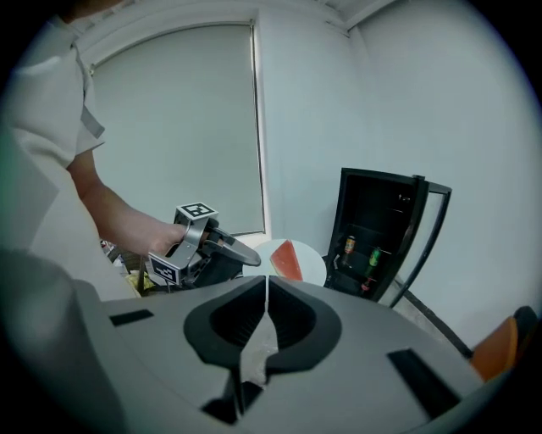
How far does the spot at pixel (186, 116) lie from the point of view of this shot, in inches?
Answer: 26.4 inches
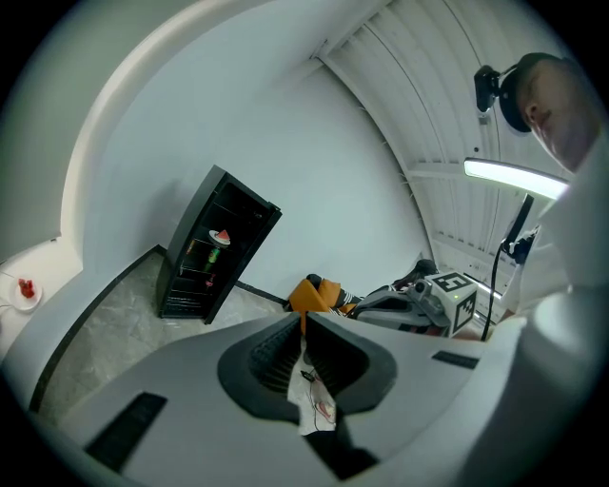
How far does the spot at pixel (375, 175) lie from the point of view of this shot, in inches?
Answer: 70.7 inches
